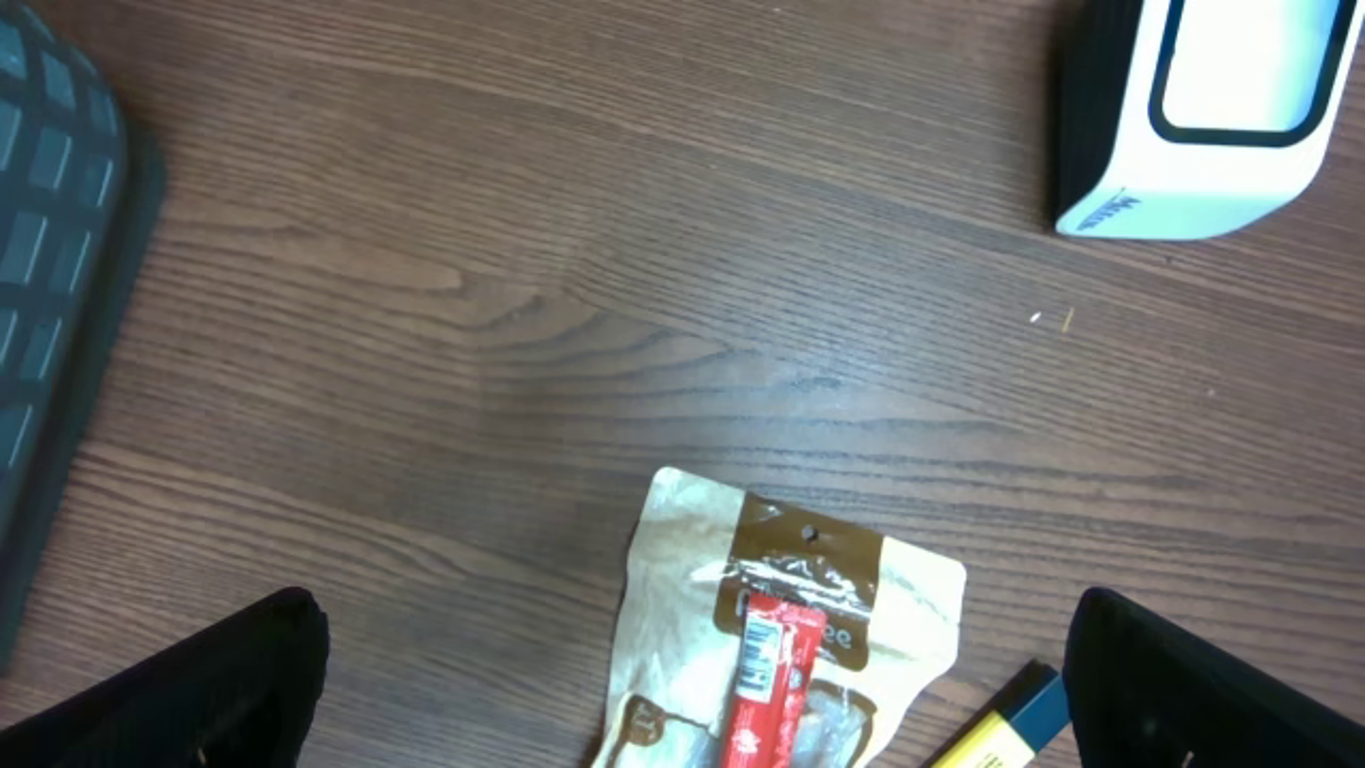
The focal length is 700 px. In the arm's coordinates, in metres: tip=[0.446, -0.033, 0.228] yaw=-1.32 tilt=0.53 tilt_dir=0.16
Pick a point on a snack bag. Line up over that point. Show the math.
Snack bag: at (728, 545)
Spot straight below the gripper: (656, 492)
Gap right in the picture ≈ 0.033 m
Gap up in the picture ≈ -0.023 m
Picture right, in the arm's axes = (cos(yaw), sin(yaw)) = (cos(-1.32), sin(-1.32)) = (0.248, -0.969)
Picture up, in the arm's axes = (-sin(yaw), cos(yaw)) = (0.969, 0.248)
Move = gap right × picture right + gap up × picture up = 0.033 × (0.248, -0.969) + (-0.023) × (0.969, 0.248) = (-0.014, -0.038) m
Goal = tip + move = (0.446, -0.033) + (-0.014, -0.038) = (0.432, -0.071) m
Distance to move = √((-0.014)² + (-0.038)²) = 0.040 m
Lined up already (within 0.02 m)? 0.040 ≥ 0.02, so no
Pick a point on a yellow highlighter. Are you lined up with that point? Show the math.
Yellow highlighter: at (1016, 728)
Spot straight below the gripper: (656, 492)
Gap right in the picture ≈ 0.165 m
Gap up in the picture ≈ -0.105 m
Picture right, in the arm's axes = (cos(yaw), sin(yaw)) = (cos(-1.32), sin(-1.32)) = (0.248, -0.969)
Picture up, in the arm's axes = (-sin(yaw), cos(yaw)) = (0.969, 0.248)
Move = gap right × picture right + gap up × picture up = 0.165 × (0.248, -0.969) + (-0.105) × (0.969, 0.248) = (-0.061, -0.186) m
Goal = tip + move = (0.446, -0.033) + (-0.061, -0.186) = (0.385, -0.219) m
Distance to move = √((-0.061)² + (-0.186)²) = 0.196 m
Lined up (within 0.02 m)? 0.196 ≥ 0.02, so no
